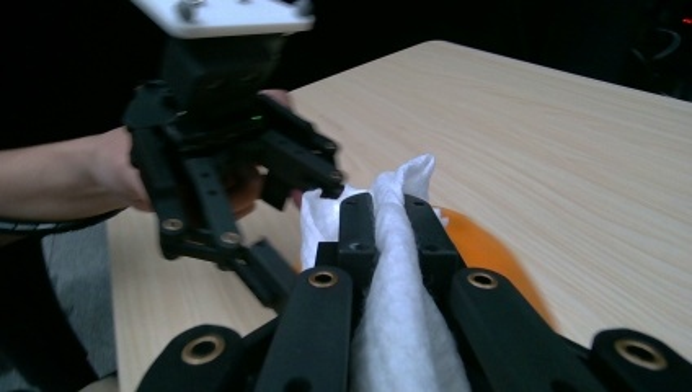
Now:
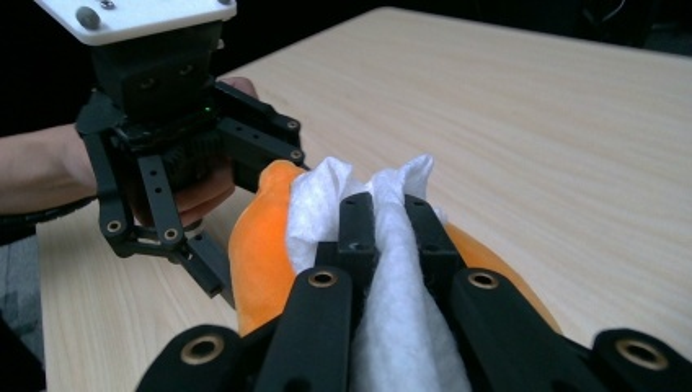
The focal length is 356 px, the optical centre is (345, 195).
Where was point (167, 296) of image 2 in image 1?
[229, 308]
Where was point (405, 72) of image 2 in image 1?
[459, 108]
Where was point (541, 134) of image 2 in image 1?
[599, 185]
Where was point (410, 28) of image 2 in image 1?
[463, 64]
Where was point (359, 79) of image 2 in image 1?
[413, 111]
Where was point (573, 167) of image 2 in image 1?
[634, 223]
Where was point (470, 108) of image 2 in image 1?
[526, 151]
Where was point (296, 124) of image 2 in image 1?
moved
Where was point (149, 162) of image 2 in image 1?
moved
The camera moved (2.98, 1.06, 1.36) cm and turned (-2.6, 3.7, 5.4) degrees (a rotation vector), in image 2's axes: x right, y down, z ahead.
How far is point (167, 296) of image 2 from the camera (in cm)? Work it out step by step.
In image 1: (229, 308)
Lens distortion: small
With the camera's turn undone = (229, 308) rotated by (2.6, -3.7, -5.4) degrees = (215, 304)
Parallax in x = 215 - 167 = 48 px
Pixels from centre = 215 - 345 = -130 px
Depth = (focal length · move right - pixels from centre · move ahead) / parallax = (356 · 2.98 - (-130) · 1.36) / 48 = (1060.88 - (-176.8)) / 48 = 1237.68 / 48 = 25.8 cm
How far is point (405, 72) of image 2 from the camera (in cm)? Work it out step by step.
In image 1: (459, 108)
Lens distortion: small
With the camera's turn undone = (459, 108) rotated by (2.6, -3.7, -5.4) degrees = (426, 83)
Parallax in x = 426 - 405 = 21 px
Pixels from centre = 426 - 345 = 81 px
Depth = (focal length · move right - pixels from centre · move ahead) / parallax = (356 · 2.98 - 81 · 1.36) / 21 = (1060.88 - 110.16) / 21 = 950.72 / 21 = 45.3 cm
